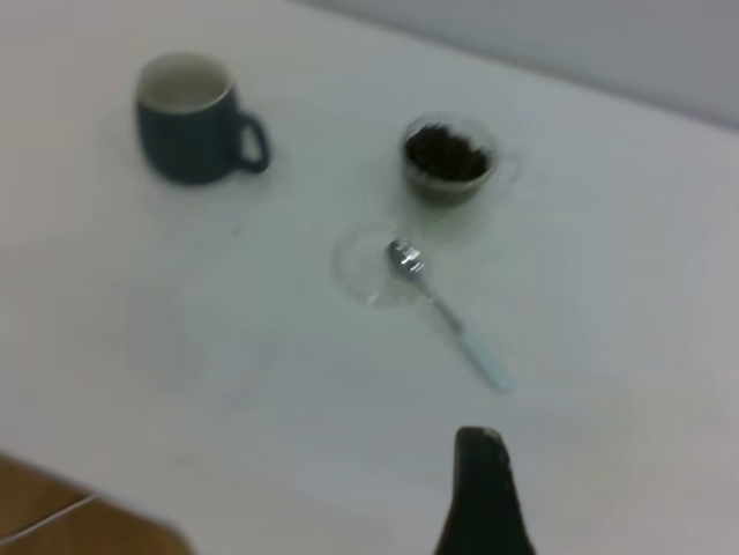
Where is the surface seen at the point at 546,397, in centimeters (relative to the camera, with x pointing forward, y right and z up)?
(54.7, 14.2, -8.8)

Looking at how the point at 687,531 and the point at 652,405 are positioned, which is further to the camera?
the point at 652,405

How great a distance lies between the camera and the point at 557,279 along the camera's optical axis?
0.615 meters

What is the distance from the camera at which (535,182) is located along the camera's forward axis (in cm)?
68.1

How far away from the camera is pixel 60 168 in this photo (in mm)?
642

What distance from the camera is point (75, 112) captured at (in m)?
0.683

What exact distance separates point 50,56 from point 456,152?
1.435 ft

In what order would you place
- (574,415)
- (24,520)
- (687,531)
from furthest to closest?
(24,520) → (574,415) → (687,531)

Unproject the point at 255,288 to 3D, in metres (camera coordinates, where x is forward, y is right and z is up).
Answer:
(0.583, -0.089, -0.004)

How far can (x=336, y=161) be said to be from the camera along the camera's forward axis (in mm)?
676

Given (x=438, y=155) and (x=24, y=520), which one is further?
(x=24, y=520)

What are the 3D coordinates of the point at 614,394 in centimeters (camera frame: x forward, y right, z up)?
(55.3, 19.7, -8.7)

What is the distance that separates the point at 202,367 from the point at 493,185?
323mm

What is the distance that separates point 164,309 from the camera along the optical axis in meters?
0.564

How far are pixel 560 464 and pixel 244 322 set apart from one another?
26.4 centimetres

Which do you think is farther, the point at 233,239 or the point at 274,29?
the point at 274,29

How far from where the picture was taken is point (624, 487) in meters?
0.509

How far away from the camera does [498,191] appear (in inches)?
26.37

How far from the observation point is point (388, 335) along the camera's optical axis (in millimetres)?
567

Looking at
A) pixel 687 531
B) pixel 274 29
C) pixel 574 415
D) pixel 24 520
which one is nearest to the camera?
pixel 687 531

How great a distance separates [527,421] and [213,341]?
0.817 ft

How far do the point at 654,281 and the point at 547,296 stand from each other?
10.0 centimetres

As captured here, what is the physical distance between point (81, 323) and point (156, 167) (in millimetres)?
157
